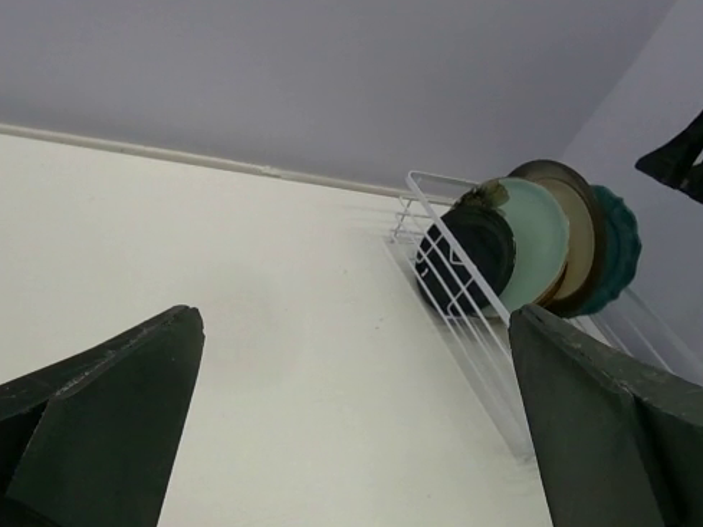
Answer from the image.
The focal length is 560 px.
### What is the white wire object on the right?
It is a rack, like a dish rack.

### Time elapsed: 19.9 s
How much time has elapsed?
19.9 s have elapsed.

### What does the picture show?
A gripper's two dark fingers are over a white surface, with a white wire rack holding several round dishes on the right.

### Along the viewing direction, how far away is the rack @ <467, 296> (inches)?
27.0 inches or so.

### How far is the white table @ <201, 260> from me, looking through this camera (inches)?
It's roughly 24.9 inches from the lens.

